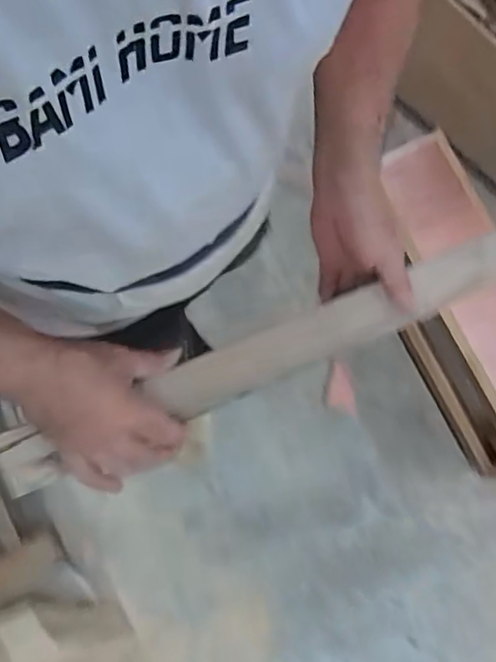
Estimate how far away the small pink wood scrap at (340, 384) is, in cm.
145.3
